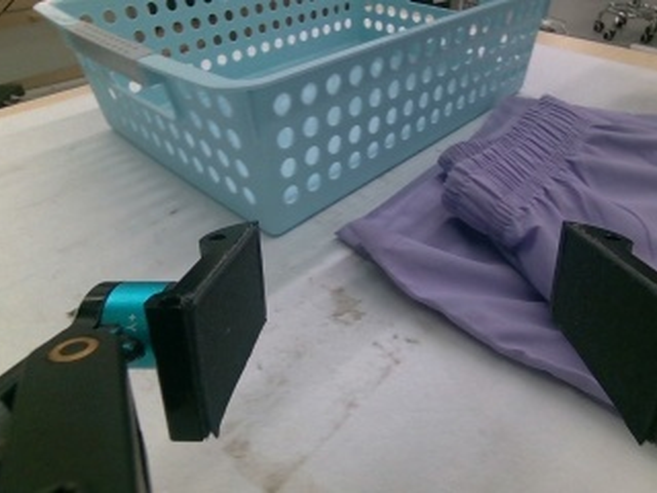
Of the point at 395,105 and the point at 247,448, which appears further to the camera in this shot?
the point at 395,105

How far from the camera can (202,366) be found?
0.251 ft

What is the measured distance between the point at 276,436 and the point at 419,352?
6.2cm

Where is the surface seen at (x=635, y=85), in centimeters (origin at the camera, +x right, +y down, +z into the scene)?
(27.6, -14.5, 37.4)

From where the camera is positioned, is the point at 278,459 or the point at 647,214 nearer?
the point at 278,459

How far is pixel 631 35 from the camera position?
2.42 metres

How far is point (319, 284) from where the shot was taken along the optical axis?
0.677 ft

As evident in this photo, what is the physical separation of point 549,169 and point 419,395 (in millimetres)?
147

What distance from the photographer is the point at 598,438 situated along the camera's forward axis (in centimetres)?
14.2

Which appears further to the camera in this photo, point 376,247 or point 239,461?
point 376,247

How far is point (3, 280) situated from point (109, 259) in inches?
1.83

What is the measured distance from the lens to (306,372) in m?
0.17

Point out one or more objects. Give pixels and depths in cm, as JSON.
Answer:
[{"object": "basket", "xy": [274, 132], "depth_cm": 19.4}, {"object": "shorts", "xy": [643, 194], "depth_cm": 22.0}]

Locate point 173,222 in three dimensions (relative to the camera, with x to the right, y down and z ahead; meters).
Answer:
(-0.083, -0.013, 0.249)

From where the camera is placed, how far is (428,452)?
0.14 m

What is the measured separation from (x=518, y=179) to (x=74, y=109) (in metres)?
0.34

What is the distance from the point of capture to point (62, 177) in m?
0.29

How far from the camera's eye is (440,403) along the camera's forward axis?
0.514 ft
